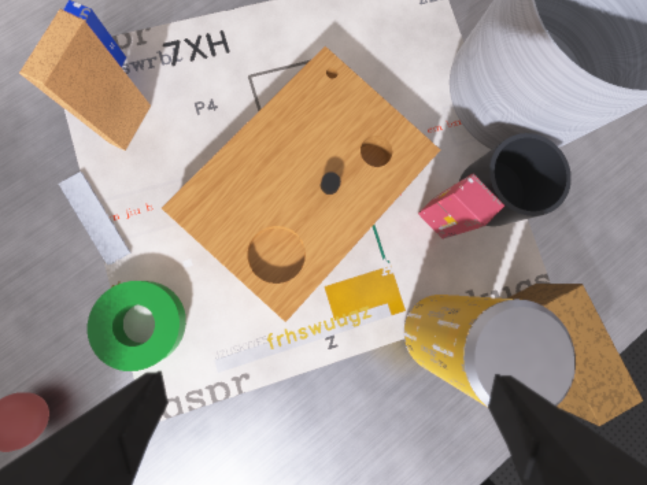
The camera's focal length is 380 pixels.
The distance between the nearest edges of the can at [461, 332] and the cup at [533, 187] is 71 millimetres.
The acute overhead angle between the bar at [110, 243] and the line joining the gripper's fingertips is 57°.
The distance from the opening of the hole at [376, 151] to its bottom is 21 millimetres.
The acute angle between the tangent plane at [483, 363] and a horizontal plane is 0°.
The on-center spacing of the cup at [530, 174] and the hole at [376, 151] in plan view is 117 millimetres.
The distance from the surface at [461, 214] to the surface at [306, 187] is 120 millimetres.
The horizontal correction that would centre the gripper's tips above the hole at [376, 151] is 151 millimetres.
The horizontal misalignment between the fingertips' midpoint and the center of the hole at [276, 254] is 57 millimetres.
